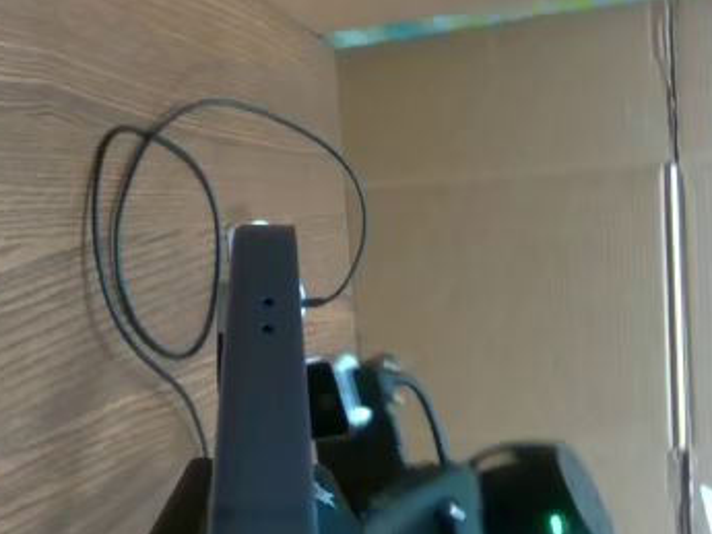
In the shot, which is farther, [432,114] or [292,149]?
[432,114]

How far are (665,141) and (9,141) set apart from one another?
0.81 m

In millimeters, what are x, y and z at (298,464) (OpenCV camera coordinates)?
(-7, 23, 77)

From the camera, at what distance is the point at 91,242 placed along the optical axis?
448 millimetres

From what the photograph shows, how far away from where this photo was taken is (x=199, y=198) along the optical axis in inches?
23.51

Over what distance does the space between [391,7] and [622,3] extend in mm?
306

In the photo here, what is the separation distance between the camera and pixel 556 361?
971mm

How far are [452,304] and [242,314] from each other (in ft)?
3.03

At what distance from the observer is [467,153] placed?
3.199 ft

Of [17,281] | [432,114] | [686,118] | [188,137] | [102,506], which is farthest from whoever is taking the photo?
[432,114]

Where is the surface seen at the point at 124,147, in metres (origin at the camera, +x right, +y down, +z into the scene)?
(-0.176, -0.091, 0.490)

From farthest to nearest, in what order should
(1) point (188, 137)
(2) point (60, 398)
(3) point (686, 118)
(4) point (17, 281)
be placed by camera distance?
(3) point (686, 118) → (1) point (188, 137) → (2) point (60, 398) → (4) point (17, 281)

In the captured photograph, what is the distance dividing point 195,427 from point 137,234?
184 millimetres

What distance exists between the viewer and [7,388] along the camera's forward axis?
36.9cm

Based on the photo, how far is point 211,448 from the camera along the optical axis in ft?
1.97

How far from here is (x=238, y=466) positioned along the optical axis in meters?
0.07

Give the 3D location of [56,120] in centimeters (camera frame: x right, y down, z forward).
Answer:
(-19.7, -9.6, 41.7)

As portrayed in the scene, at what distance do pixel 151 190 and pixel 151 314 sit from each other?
0.325 feet

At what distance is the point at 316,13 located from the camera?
82.9 cm

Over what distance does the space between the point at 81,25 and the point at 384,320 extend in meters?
0.68

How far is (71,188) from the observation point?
428mm

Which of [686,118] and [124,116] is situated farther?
[686,118]

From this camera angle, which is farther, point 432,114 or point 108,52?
point 432,114
